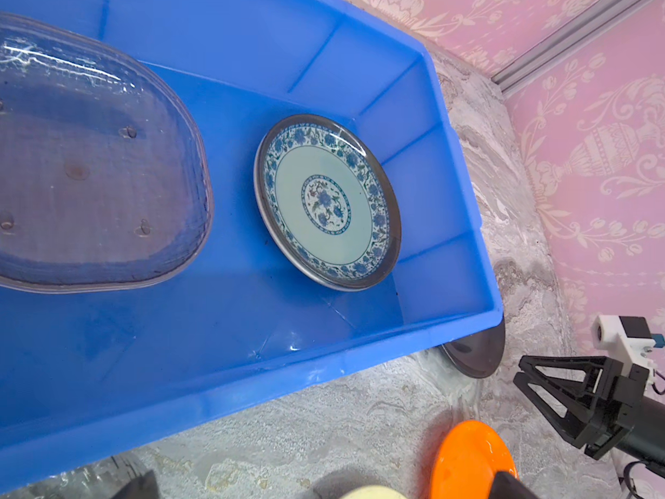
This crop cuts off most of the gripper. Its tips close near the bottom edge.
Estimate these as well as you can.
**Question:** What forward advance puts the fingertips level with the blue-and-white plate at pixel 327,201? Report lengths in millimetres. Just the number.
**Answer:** 258

